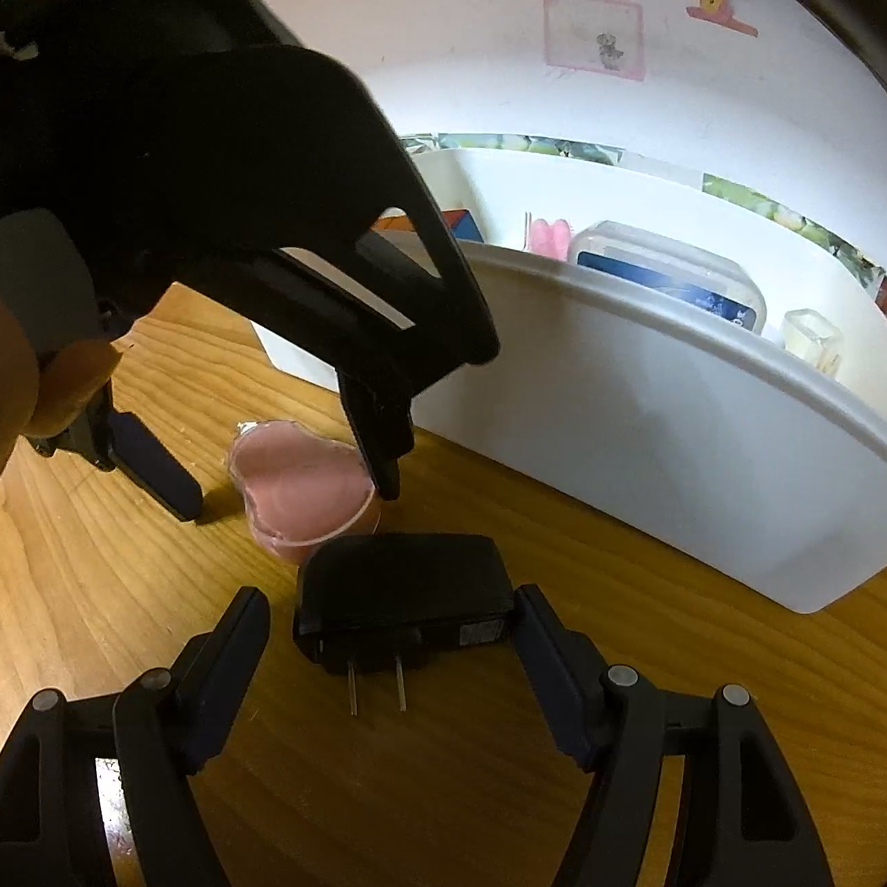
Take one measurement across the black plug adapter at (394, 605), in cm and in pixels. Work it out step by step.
True span ≈ 6.0 cm
Endpoints: (314, 663), (490, 538)
Apparent span = sqrt((490 - 314)^2 + (663 - 538)^2) = 216 px
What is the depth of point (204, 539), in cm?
15.0
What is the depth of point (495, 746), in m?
0.094
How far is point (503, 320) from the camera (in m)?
0.104
